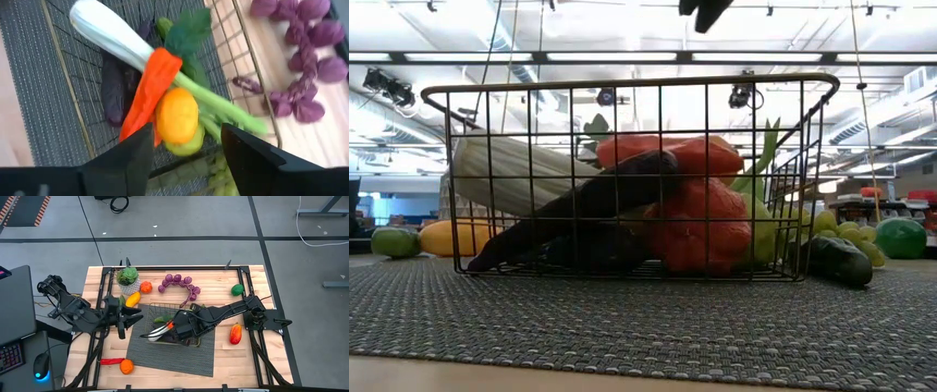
**Question:** Teleop here — fingers closer to the orange carrot at (x=147, y=93) or the dark eggplant at (x=111, y=89)?
**Answer:** orange carrot

**Question:** Along the direction of approach, how far does the white-green leek at (x=109, y=30) lie ahead of the tips, in centimetres? Digits only.
**Answer:** 13.7

**Question:** What horizontal-and-vertical displacement aligns the gripper with the white-green leek at (x=109, y=30), in centimetres?
**Answer:** 8.8 left, then 5.9 up

